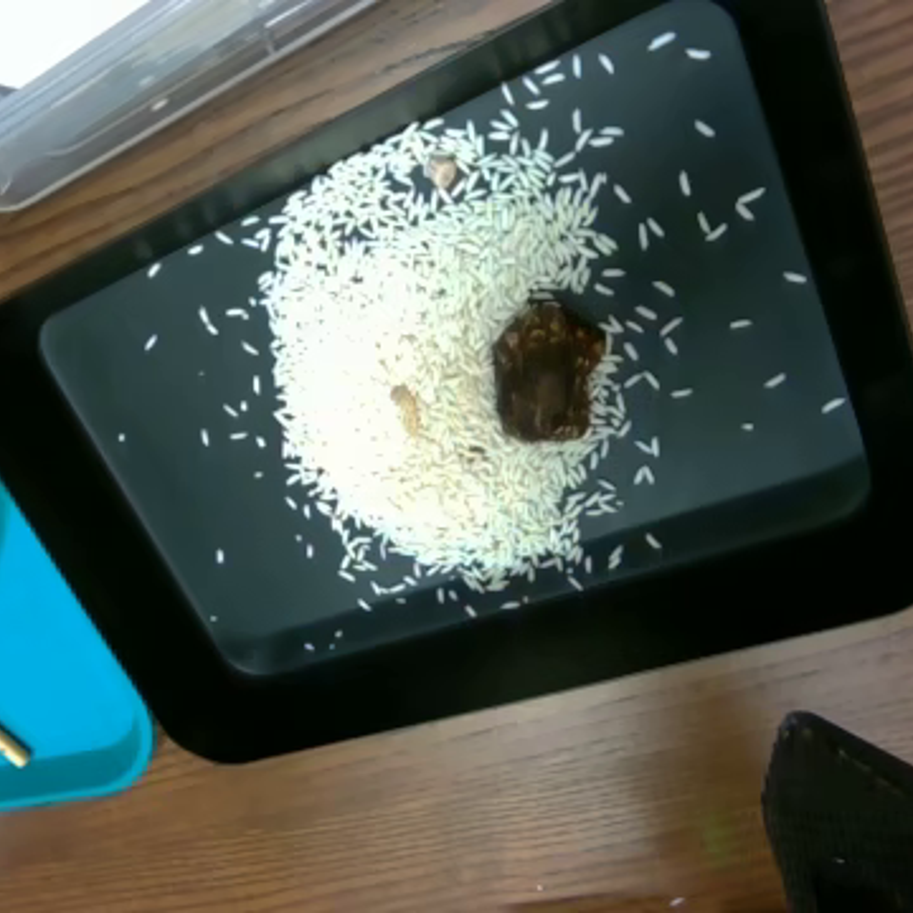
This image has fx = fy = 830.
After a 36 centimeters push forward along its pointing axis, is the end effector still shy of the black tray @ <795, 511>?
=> no
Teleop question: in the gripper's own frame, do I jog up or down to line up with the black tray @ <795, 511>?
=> In the gripper's frame, the vertical direction toward the black tray @ <795, 511> is down.
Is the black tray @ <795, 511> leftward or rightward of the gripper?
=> Measured against the claw, the black tray @ <795, 511> lies right.
